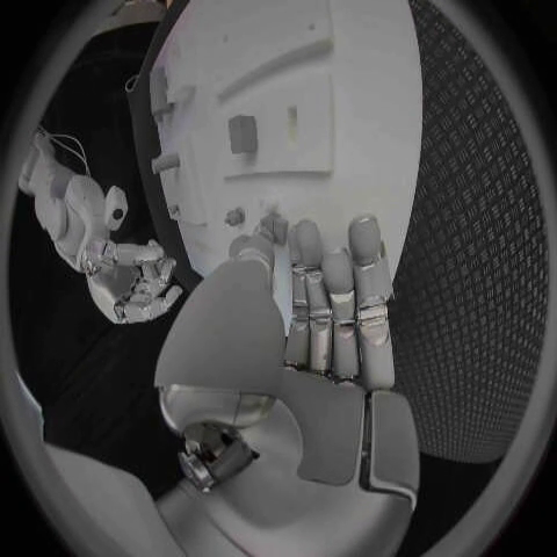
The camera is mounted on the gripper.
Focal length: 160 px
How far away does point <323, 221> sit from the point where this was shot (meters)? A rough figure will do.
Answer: 0.12
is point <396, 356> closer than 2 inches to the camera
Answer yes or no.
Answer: No.
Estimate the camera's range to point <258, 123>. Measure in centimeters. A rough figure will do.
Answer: 10
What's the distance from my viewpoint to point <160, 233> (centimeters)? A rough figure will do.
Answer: 46
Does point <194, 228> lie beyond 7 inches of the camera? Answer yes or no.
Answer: Yes.
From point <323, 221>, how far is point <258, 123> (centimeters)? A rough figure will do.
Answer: 8
